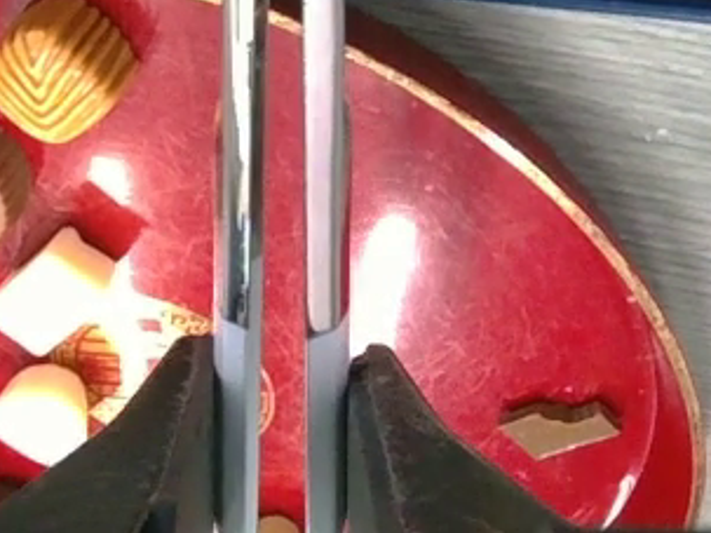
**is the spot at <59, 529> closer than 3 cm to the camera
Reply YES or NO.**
NO

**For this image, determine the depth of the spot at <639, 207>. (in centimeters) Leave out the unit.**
23

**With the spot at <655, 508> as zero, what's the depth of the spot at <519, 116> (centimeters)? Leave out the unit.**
-6

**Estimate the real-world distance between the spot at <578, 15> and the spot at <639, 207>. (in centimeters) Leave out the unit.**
5

